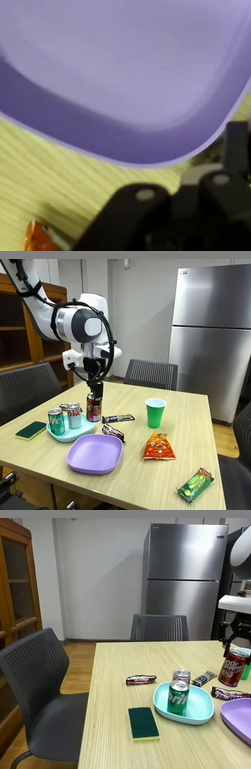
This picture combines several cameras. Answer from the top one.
The z-distance from the camera to the surface at <42, 32> is 33.4 cm.
The surface at <196, 189> sits 12.6 cm from the camera.
Between the surface at <174, 31> and the surface at <20, 236>, the greater distance from the camera belongs to the surface at <20, 236>.
The 3D distance between the surface at <111, 55> and the surface at <196, 189> comes to 21.8 cm.
The surface at <111, 55> is at a depth of 33.3 cm.
